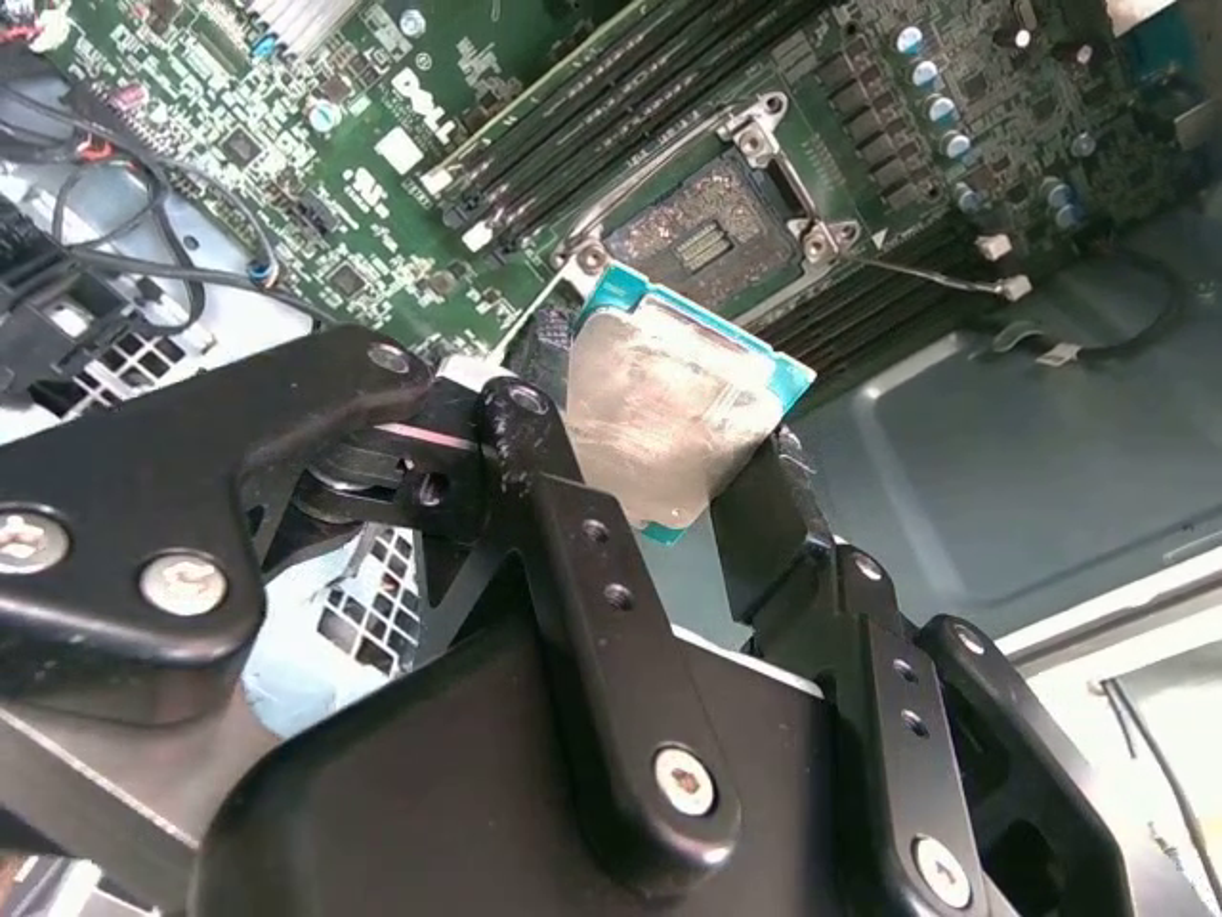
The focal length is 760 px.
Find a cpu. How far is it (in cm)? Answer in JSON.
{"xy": [671, 411], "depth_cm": 14.3}
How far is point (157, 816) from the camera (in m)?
0.053
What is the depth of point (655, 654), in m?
0.073
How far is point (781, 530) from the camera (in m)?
0.131
